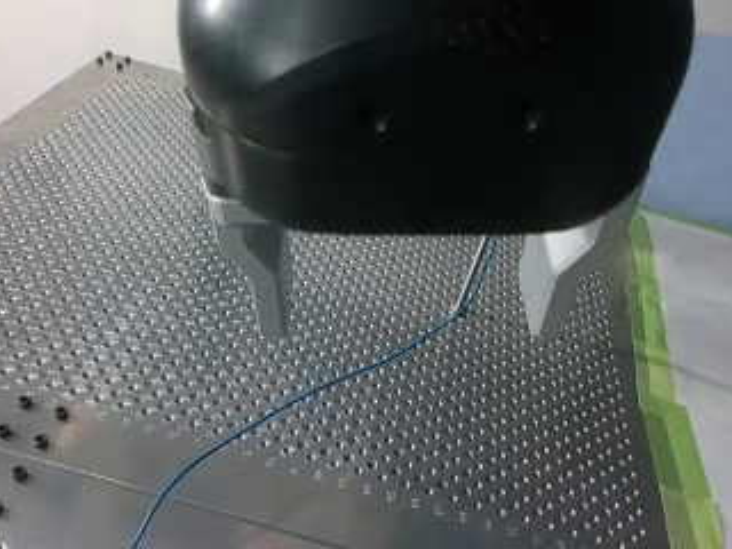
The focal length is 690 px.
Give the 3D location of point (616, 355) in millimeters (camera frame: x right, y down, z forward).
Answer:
(272, 89, 759)

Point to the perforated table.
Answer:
[35,284]

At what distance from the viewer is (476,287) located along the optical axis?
0.805 metres

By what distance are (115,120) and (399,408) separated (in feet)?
1.883

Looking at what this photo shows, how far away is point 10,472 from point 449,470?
338mm

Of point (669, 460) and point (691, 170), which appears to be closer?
point (669, 460)

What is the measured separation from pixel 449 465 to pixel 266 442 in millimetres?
156

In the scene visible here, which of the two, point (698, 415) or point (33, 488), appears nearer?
point (33, 488)

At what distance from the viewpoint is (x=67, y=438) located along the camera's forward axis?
0.526 m

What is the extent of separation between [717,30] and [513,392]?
0.973 meters

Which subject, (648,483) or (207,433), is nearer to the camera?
(207,433)

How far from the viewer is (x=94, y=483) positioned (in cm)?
50.0

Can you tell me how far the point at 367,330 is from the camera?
0.703 m

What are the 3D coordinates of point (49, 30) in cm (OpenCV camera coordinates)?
(-70.2, -53.9, 155.3)

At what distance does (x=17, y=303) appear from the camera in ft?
2.056

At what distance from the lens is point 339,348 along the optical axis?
0.671m

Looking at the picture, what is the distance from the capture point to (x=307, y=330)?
68.3 cm

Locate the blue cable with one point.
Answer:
(321, 387)

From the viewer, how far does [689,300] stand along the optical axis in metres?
0.889
